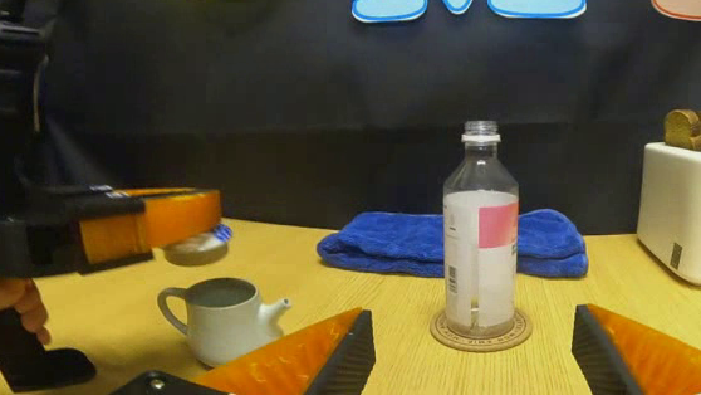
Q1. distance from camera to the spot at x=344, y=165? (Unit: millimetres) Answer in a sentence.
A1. From the lens, the spot at x=344, y=165 is about 605 millimetres away.

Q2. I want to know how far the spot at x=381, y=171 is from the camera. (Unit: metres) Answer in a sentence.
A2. The distance between the lens and the spot at x=381, y=171 is 0.59 metres.

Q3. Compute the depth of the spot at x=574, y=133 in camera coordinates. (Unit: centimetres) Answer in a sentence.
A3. The spot at x=574, y=133 has a depth from the camera of 49 centimetres.

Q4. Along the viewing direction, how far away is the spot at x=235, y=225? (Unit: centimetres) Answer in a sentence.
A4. The estimated depth of the spot at x=235, y=225 from the camera is 69 centimetres.

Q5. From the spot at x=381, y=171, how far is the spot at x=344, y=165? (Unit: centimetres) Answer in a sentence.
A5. The actual distance between the spot at x=381, y=171 and the spot at x=344, y=165 is close to 6 centimetres.

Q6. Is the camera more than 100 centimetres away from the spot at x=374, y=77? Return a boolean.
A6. false

